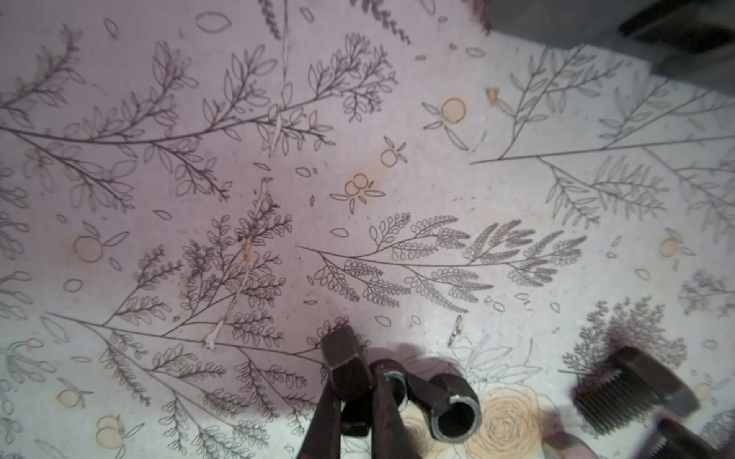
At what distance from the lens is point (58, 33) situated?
79 millimetres

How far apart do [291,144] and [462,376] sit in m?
0.110

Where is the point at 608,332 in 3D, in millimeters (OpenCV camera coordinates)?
(109, 37, 112)

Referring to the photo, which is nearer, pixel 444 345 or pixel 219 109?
pixel 219 109

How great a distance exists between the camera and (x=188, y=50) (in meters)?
0.082

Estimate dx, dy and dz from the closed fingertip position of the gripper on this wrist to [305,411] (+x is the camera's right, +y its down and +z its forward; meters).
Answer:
(-0.021, 0.014, 0.011)

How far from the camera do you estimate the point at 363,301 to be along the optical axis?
0.100 m

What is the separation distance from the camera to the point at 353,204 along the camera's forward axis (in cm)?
9.4

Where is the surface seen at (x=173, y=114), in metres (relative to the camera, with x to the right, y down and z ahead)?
(-0.061, -0.039, 0.085)

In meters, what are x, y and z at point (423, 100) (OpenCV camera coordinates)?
(0.023, -0.046, 0.091)

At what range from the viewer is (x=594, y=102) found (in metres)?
0.096

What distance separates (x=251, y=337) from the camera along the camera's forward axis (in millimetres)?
98

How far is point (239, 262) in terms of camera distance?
94 mm

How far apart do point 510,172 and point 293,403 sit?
0.393 ft

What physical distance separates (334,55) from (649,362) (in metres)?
0.159

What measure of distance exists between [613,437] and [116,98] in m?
0.239

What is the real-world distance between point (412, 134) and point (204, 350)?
0.353 ft

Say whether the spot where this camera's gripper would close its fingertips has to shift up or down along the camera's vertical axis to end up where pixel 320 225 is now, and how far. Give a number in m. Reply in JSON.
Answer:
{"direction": "up", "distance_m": 0.056}

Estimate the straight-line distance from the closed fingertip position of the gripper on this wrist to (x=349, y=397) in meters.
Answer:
0.012

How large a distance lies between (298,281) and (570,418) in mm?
136

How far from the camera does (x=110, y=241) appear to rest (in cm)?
8.9

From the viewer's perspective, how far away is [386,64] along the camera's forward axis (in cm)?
8.8

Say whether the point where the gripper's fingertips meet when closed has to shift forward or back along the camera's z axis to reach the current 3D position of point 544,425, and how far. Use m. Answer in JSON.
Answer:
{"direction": "forward", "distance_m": 0.022}
